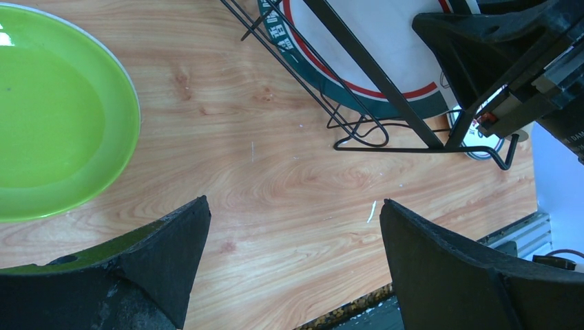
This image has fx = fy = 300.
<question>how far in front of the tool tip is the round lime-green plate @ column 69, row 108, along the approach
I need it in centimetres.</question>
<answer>Looks like 10.4cm.</answer>
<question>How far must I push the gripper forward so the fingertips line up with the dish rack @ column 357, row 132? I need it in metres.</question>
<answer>I'd say 0.214m.</answer>
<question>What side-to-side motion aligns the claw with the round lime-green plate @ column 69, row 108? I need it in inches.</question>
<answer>From here, 7.1in to the left.</answer>
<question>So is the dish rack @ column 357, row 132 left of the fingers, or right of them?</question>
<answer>Right.</answer>
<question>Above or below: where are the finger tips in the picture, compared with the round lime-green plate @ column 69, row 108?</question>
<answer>The finger tips appear below the round lime-green plate @ column 69, row 108 in the picture.</answer>
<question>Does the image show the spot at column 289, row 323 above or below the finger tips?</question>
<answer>The spot at column 289, row 323 appears below the finger tips in the image.</answer>
